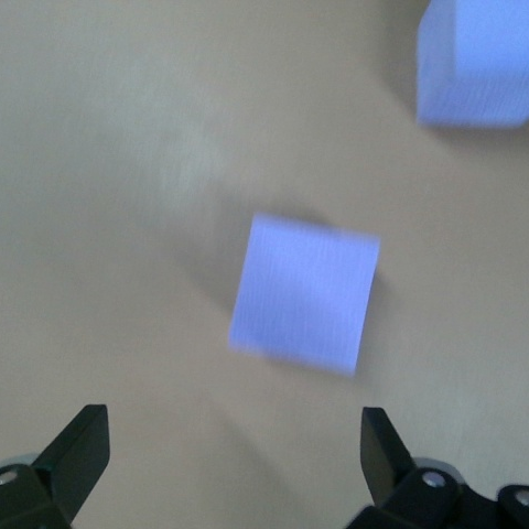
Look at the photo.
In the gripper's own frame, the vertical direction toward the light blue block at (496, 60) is up.
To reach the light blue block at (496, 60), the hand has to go right.
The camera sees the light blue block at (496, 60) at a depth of 193 mm.
